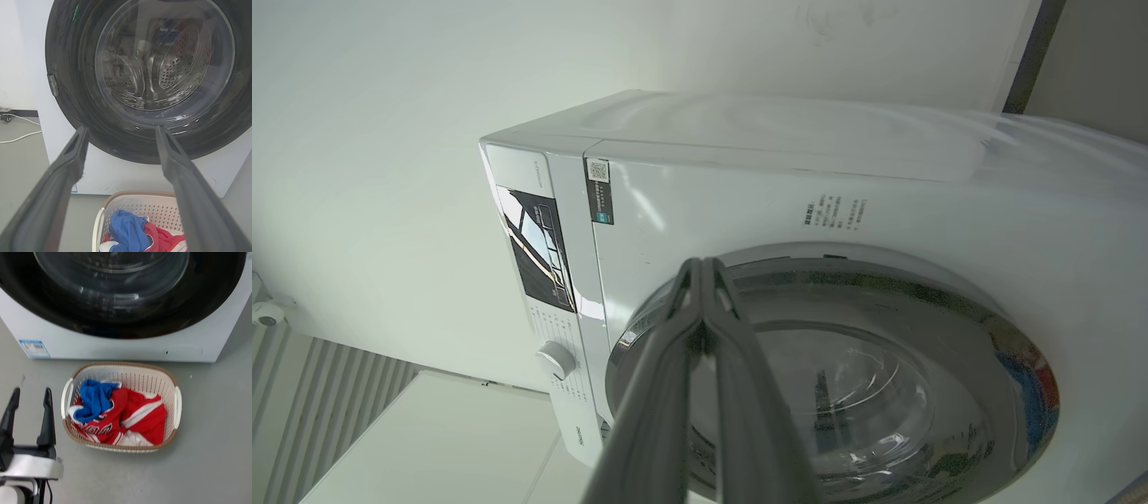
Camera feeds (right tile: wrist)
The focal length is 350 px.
Assess if the spot at pixel 336,318 is at a larger distance from the camera than the machine located at 741,203.
Answer: Yes.
please estimate depth for the spot at pixel 729,60
Round it. Write numbers in words.
Answer: Eighty centimetres.
I'd like the distance from the camera to the spot at pixel 944,165. Round it. Write numbers in words.
Answer: Thirty-one centimetres.
How much distance separates the camera from the spot at pixel 1026,477? Round it. Write numbers in words.
Answer: Forty-three centimetres.
How much farther from the viewer is the spot at pixel 423,403 than the spot at pixel 672,239? Round it. Write numbers in words.
Answer: One hundred fourteen centimetres.
How far is the spot at pixel 423,403 located from the machine located at 741,203? Round it. Write numbers in words.
Answer: One hundred eighty-five centimetres.
what is distance of the spot at pixel 868,48 to the camera
Round it. Write numbers in words.
Answer: Seventy-three centimetres.
